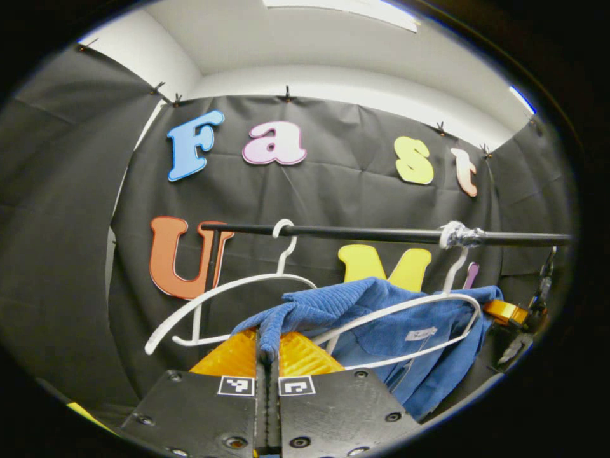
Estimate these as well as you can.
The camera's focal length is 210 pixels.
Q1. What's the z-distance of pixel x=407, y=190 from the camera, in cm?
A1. It's roughly 65.4 centimeters from the lens.

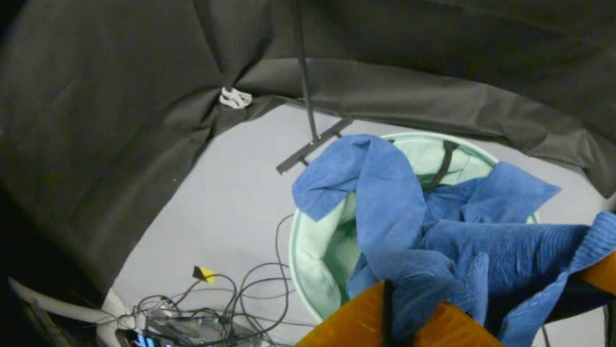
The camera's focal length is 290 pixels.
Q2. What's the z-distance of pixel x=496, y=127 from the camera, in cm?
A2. It's roughly 70.2 centimeters from the lens.

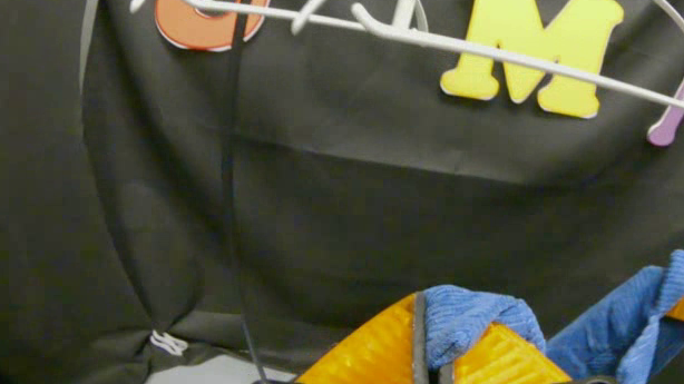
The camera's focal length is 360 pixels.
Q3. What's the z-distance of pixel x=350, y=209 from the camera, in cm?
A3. It's roughly 72.0 centimeters from the lens.

